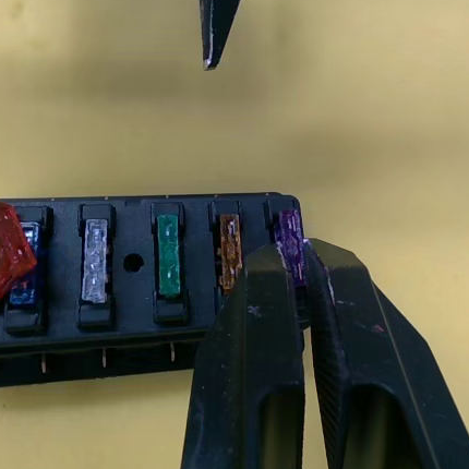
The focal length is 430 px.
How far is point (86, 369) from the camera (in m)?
0.11
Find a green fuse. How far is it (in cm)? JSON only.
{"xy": [167, 224], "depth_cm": 11.1}
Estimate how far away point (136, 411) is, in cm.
11.9
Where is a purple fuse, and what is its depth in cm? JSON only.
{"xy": [289, 227], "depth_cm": 11.8}
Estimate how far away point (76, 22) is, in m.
0.15
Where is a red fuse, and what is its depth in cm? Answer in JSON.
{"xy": [2, 252], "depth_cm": 9.3}
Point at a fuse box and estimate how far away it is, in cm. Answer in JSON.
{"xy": [129, 284], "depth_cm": 10.6}
